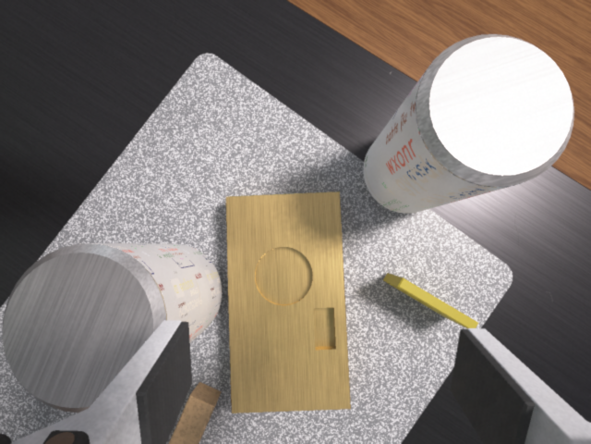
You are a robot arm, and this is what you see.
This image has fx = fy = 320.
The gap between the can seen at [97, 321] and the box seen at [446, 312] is 4.9 inches.
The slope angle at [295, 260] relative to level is 0°.
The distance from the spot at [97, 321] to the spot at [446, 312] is 7.7 inches.
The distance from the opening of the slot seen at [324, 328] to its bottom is 0.3 inches.
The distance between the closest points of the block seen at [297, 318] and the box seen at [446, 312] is 1.3 inches.
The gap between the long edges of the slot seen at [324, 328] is 0.6 inches.
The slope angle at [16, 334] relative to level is 0°.
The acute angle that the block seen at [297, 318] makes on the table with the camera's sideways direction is 88°.
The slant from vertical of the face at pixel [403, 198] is 0°.
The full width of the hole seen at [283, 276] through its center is 1.6 inches.
